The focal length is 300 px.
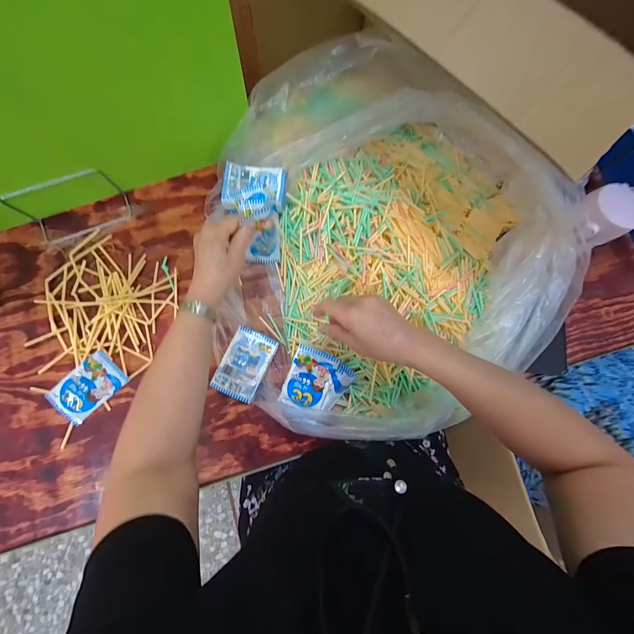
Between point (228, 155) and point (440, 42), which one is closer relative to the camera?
point (440, 42)

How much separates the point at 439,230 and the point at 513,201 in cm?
11.3

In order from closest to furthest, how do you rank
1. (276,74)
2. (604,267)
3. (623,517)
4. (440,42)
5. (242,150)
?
(623,517), (440,42), (276,74), (242,150), (604,267)

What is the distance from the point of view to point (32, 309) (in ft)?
1.592

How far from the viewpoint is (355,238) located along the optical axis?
1.516ft

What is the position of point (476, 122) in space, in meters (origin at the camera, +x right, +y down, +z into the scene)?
(0.229, -0.278, 0.422)

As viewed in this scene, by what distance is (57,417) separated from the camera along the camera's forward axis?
1.524ft

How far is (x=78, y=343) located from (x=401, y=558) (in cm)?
53.4

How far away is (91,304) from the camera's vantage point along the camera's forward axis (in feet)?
1.626

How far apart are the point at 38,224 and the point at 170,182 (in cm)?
22.9

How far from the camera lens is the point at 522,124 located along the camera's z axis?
316 millimetres

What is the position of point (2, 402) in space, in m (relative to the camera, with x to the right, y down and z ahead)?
(-0.495, 0.134, 0.465)

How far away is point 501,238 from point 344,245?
28.2 cm

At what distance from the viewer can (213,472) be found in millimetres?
462

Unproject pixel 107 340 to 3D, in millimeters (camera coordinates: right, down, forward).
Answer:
(-336, 38, 473)

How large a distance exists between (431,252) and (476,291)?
95 mm

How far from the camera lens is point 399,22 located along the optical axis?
33.4 cm

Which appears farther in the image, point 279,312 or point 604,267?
point 604,267

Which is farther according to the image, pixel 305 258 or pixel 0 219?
pixel 0 219

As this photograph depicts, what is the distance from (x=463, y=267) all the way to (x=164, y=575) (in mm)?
533

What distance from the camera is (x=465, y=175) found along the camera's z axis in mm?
509

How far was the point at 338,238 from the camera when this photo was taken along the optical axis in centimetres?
48.1

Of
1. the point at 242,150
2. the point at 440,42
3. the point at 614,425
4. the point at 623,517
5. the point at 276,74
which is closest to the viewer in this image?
the point at 623,517
